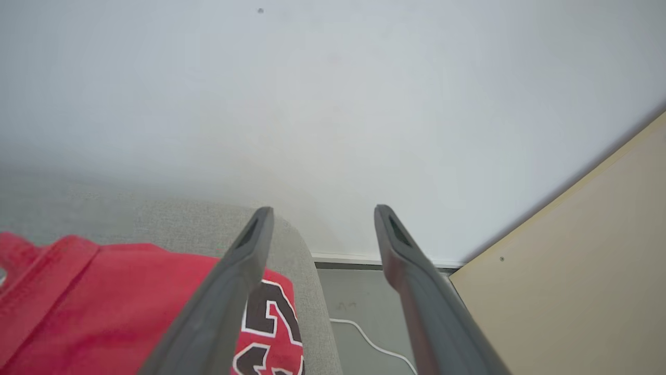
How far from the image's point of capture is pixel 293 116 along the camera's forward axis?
0.383 metres

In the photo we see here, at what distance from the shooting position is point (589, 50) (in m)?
0.402

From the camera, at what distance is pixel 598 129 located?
0.539 meters

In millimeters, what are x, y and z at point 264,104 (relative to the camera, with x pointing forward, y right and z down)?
(362, -95, -145)

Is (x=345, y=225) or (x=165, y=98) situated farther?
(x=345, y=225)

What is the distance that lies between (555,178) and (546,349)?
1.388 feet

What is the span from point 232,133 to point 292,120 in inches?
3.57

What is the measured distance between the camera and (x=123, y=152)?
14.30 inches

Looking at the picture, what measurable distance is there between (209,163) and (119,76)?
0.150 meters

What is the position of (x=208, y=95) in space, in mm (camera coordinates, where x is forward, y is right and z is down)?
(338, -163, -147)

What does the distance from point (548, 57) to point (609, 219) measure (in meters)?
0.413

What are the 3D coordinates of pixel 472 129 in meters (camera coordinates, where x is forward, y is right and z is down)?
(0.464, 0.258, -0.141)

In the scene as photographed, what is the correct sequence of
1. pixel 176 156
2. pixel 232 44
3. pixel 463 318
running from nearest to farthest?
pixel 463 318 < pixel 232 44 < pixel 176 156

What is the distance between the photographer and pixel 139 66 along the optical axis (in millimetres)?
299

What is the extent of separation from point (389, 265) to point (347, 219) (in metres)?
0.477

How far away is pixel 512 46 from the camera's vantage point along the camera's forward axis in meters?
0.375

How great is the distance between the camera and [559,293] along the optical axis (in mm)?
606

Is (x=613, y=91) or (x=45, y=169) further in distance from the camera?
(x=613, y=91)

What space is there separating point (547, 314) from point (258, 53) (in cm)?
83.9

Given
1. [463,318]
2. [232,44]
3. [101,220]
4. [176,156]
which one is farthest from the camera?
[176,156]

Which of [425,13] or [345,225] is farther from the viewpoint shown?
[345,225]

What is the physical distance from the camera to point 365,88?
1.237 ft

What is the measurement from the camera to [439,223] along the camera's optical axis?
25.17 inches
